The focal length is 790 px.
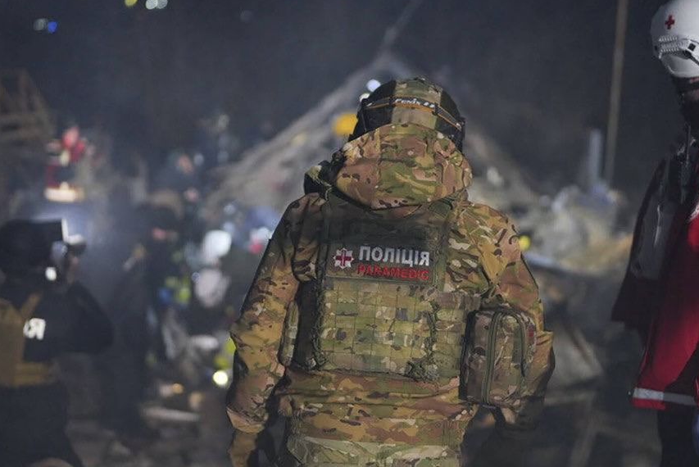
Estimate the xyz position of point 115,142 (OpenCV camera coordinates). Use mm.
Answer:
(-4505, -1760, 15414)

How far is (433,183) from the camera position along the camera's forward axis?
2.51m

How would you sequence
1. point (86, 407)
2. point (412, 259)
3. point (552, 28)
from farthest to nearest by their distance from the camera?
1. point (552, 28)
2. point (86, 407)
3. point (412, 259)

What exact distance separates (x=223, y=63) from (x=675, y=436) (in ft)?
55.4

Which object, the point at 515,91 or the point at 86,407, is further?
the point at 515,91

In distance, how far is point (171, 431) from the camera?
617 centimetres

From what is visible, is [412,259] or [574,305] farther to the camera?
[574,305]

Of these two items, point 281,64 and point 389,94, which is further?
point 281,64

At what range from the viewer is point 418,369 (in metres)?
2.51

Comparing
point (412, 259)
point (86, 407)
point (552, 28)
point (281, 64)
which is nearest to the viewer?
point (412, 259)

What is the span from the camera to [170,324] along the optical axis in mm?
7522

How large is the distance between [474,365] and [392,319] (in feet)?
0.99

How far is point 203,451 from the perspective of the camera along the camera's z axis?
5788 mm

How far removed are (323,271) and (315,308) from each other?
13 cm

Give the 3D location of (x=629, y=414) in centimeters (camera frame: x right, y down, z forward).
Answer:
(195, 126, 544)

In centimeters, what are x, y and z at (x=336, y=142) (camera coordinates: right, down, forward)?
(-17, -122, 1071)

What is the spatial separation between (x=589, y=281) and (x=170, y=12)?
12250 millimetres

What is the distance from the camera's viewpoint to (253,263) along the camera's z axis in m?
8.00

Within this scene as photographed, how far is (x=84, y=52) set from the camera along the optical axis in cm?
1403

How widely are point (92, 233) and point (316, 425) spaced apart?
9698mm

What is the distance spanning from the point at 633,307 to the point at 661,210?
1.35ft

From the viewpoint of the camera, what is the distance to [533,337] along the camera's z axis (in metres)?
2.56

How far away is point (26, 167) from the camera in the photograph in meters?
13.6
